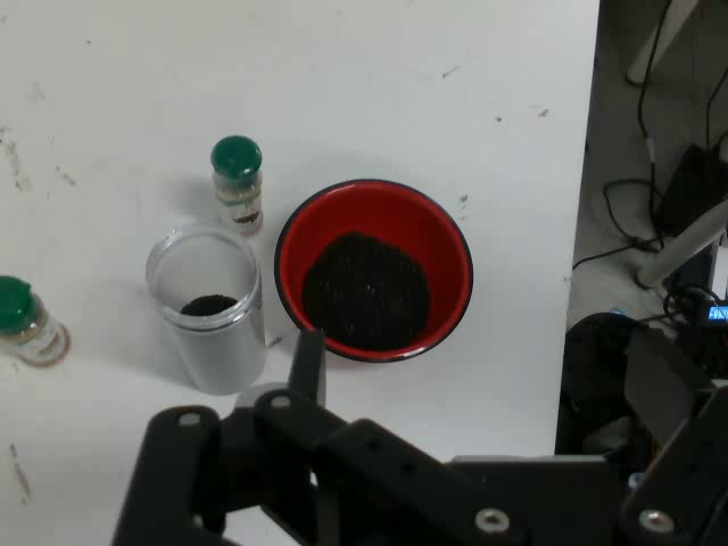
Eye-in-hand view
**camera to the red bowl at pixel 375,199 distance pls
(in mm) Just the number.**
570

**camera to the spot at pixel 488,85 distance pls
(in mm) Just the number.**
691

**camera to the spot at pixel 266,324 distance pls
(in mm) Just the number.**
568

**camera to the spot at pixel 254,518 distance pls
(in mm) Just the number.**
509

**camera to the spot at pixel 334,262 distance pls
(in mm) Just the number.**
573

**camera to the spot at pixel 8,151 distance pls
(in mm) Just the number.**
601

